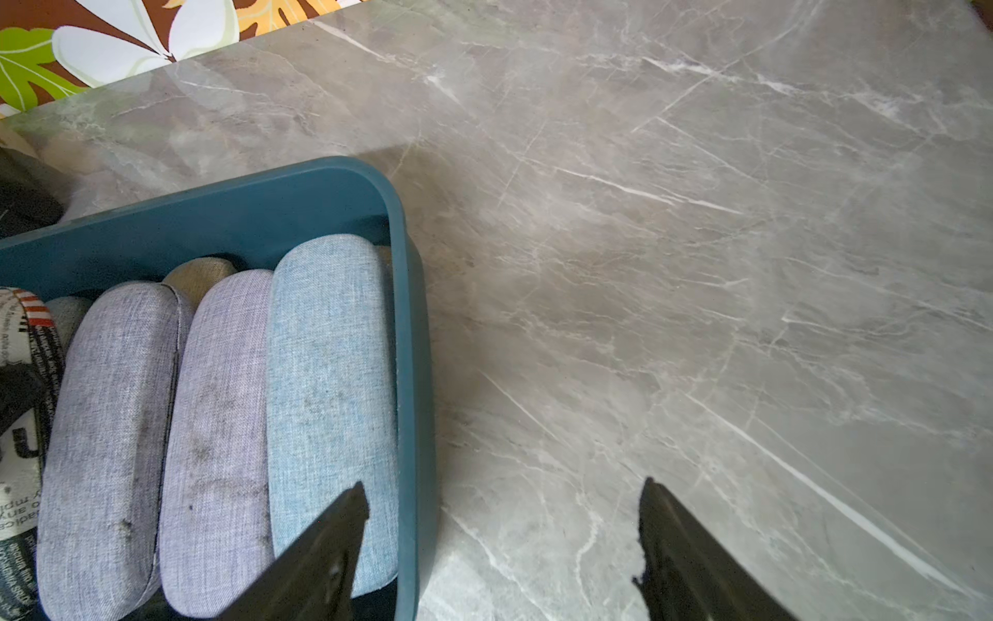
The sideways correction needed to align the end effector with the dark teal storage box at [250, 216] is 16.1 cm left.
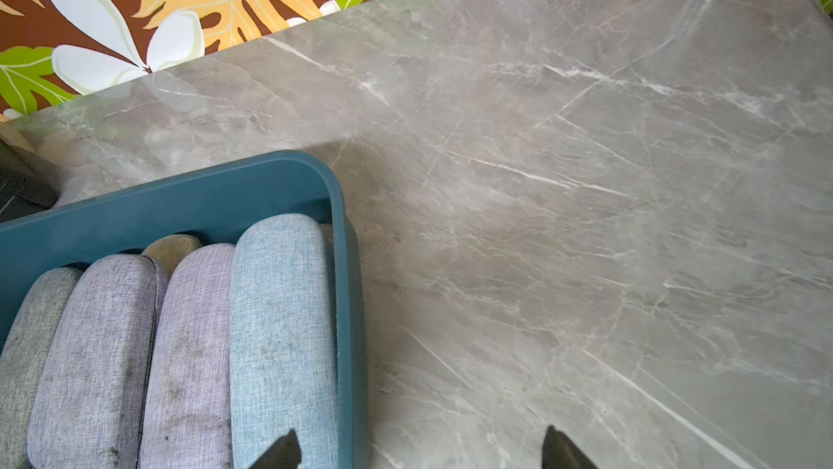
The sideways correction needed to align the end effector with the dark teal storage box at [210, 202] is 16.3 cm left.
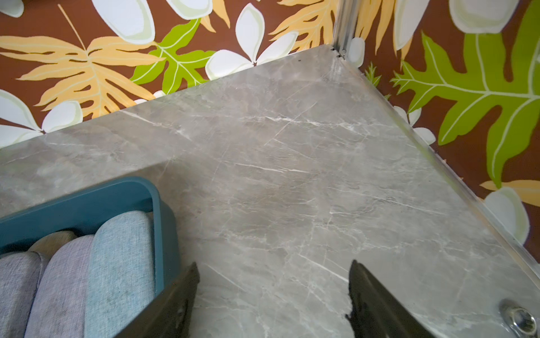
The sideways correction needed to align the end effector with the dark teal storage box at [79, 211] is 25.3 cm left.
